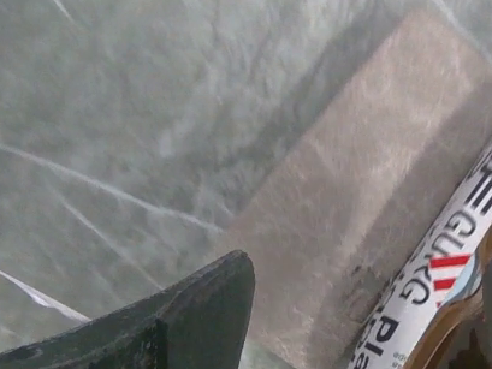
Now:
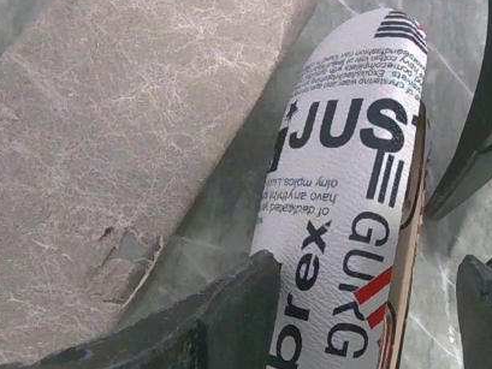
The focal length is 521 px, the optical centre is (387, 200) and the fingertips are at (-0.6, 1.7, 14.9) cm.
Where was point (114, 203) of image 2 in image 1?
[363, 248]
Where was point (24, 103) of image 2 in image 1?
[313, 172]
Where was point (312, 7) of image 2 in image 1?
out of view
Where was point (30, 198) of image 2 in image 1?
[311, 240]
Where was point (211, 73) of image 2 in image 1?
[433, 155]
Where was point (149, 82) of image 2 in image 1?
[392, 159]
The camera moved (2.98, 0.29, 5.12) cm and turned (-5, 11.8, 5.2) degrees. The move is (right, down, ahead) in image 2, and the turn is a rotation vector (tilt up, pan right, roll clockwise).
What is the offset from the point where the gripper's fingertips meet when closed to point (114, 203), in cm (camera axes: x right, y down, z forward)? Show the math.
In image 1: (363, 248)
Lens distortion: small
Without the rotation = (363, 248) rotated by (5, -11.8, -5.2) degrees = (256, 210)
Shift in x = 256 - 114 = 142 px
Pixels from centre = 256 - 387 = -131 px
Depth = (focal length * move right - pixels from centre * move ahead) / shift = (521 * 2.98 - (-131) * 5.12) / 142 = (1552.58 - (-670.72)) / 142 = 2223.3 / 142 = 15.7 cm
Right of the camera = (x - centre x) * depth / focal length = (114 - 387) * 15.7 / 521 = -8.2 cm
Down from the camera = (y - centre y) * depth / focal length = (203 - 200) * 15.7 / 521 = 0.1 cm
From the fingertips = (right, down, depth) - fingertips = (-8.2, 0.1, 15.7) - (-0.6, 1.7, 14.9) = (-7.6, -1.6, 0.8) cm
Between the fingers? no
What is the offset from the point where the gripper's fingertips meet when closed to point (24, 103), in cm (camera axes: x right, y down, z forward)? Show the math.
In image 1: (313, 172)
Lens distortion: small
Without the rotation = (313, 172) rotated by (5, -11.8, -5.2) degrees = (193, 136)
Shift in x = 193 - 24 = 169 px
Pixels from centre = 193 - 387 = -194 px
Depth = (focal length * move right - pixels from centre * move ahead) / shift = (521 * 2.98 - (-194) * 5.12) / 169 = (1552.58 - (-993.28)) / 169 = 2545.86 / 169 = 15.1 cm
Right of the camera: about -10.7 cm
Down from the camera: about -2.8 cm
From the fingertips = (right, down, depth) - fingertips = (-10.7, -2.8, 15.1) - (-0.6, 1.7, 14.9) = (-10.1, -4.5, 0.2) cm
Between the fingers? no
